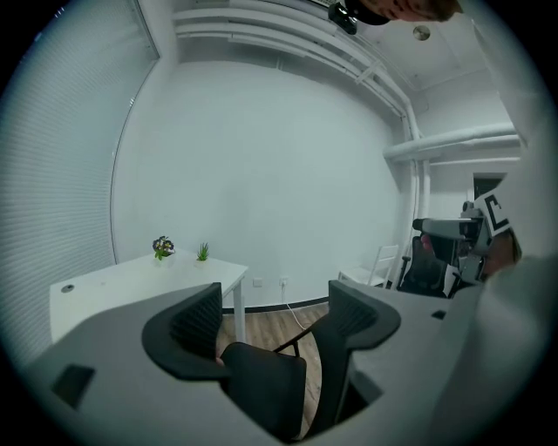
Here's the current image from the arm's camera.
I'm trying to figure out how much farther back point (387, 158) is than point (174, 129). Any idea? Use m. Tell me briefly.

0.687 m, approximately.

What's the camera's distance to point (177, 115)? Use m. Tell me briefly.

Roughly 0.801 m from the viewpoint.

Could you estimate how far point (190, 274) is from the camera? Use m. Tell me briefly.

Its depth is about 0.523 m.

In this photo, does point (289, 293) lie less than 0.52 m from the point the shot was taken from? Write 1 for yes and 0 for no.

0

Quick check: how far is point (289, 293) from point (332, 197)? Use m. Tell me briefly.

Around 1.119 m, point to point.

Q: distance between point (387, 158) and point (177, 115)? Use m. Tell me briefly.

Just about 2.621 m.

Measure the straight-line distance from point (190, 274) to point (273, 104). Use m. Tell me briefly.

Estimated: 1.522 m.

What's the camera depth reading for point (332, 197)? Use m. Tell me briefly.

It's roughly 1.293 m from the lens.

